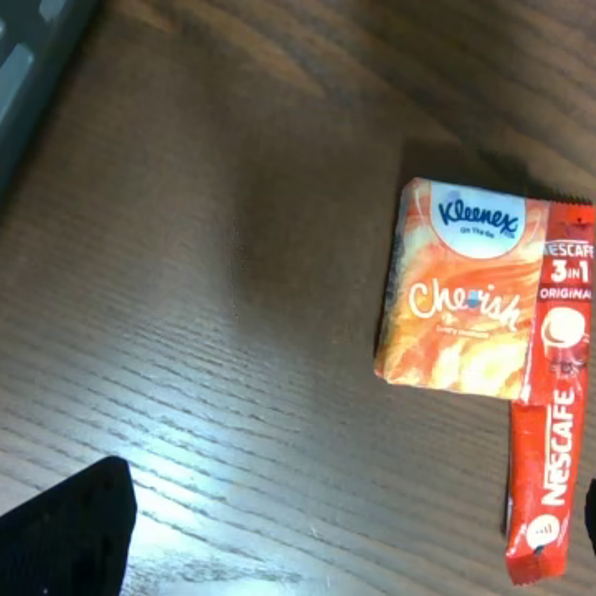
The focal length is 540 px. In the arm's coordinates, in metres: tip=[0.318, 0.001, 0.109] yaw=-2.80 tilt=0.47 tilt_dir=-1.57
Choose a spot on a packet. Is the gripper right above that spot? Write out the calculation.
Packet: pixel (487, 317)
Spot straight below the gripper: (303, 378)
Error right in the picture ≈ 0.062 m
Error up in the picture ≈ 0.026 m
Picture right, in the arm's axes = (cos(yaw), sin(yaw)) = (cos(-2.80), sin(-2.80)) = (-0.942, -0.335)
Picture up, in the arm's axes = (-sin(yaw), cos(yaw)) = (0.335, -0.942)
Move = error right × picture right + error up × picture up = 0.062 × (-0.942, -0.335) + 0.026 × (0.335, -0.942) = (-0.050, -0.045) m
New position = tip + move = (0.318, 0.001) + (-0.050, -0.045) = (0.268, -0.044) m
Distance to move = √((-0.050)² + (-0.045)²) = 0.067 m
Lined up (within 0.02 m)? 0.067 ≥ 0.02, so no
